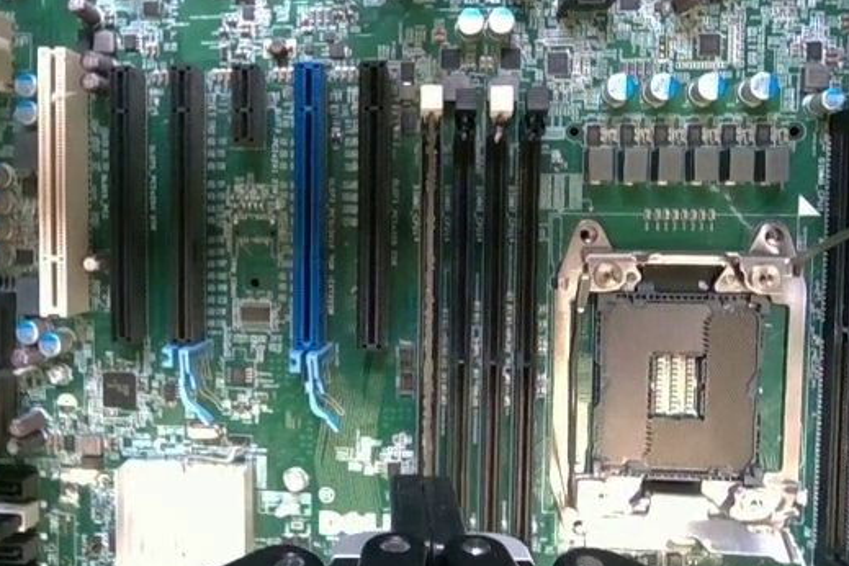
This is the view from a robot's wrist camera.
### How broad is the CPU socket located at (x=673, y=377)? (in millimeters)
Around 77 mm across.

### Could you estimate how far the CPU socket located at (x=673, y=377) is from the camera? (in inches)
The CPU socket located at (x=673, y=377) sits about 8.0 in away.

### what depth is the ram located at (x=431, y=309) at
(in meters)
Depth: 0.207 m.

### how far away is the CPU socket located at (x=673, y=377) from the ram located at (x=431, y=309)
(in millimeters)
approx 79 mm

